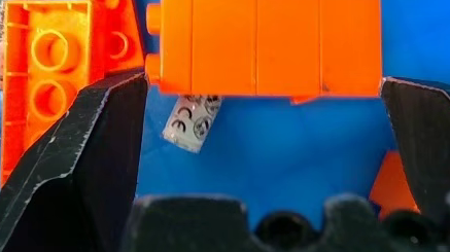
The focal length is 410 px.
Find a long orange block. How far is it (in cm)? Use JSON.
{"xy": [302, 45], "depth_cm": 10.8}
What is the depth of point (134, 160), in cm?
8.8
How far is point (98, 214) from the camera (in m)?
0.066
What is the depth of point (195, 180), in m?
0.133
